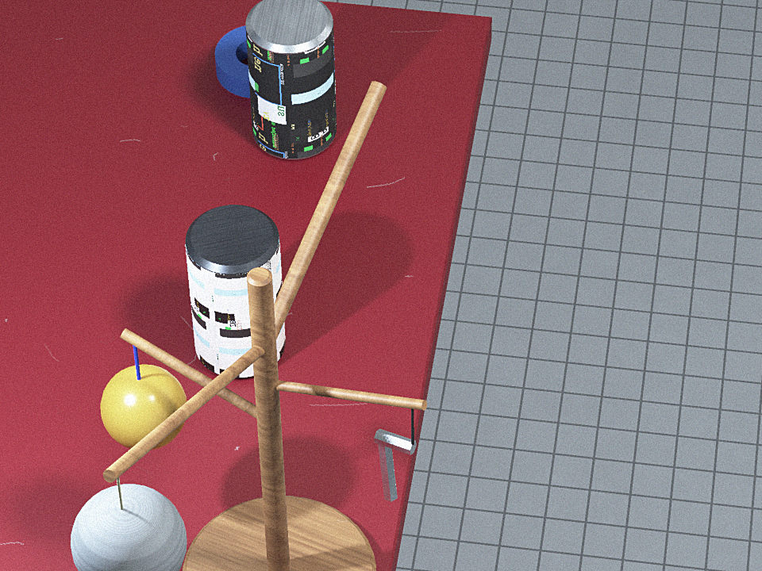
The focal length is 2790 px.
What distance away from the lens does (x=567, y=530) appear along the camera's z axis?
2.746 meters

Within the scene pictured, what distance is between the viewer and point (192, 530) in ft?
6.362

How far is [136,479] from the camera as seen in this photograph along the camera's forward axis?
1.969 metres

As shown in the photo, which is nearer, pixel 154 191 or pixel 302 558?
pixel 302 558

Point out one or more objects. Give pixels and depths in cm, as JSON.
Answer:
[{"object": "can", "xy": [223, 281], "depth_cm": 194.5}, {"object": "hex key", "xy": [386, 458], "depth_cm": 174.3}]

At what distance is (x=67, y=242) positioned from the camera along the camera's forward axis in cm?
212.0

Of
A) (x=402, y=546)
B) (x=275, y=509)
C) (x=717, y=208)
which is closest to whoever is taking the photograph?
(x=275, y=509)

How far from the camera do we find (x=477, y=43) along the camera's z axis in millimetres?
2259

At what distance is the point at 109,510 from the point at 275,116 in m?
0.613

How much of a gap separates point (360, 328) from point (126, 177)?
240mm

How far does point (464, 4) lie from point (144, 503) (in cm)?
173.5

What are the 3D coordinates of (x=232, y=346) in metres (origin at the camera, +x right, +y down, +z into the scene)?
(-0.106, 0.043, 1.997)

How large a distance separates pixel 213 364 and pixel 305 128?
227mm

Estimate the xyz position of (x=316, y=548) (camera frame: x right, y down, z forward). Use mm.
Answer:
(-44, 180, 1911)

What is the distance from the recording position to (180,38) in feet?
7.438

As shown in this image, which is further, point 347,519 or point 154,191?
point 154,191

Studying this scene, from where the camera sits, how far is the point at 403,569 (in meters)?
2.718

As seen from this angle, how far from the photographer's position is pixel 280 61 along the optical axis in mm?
2091
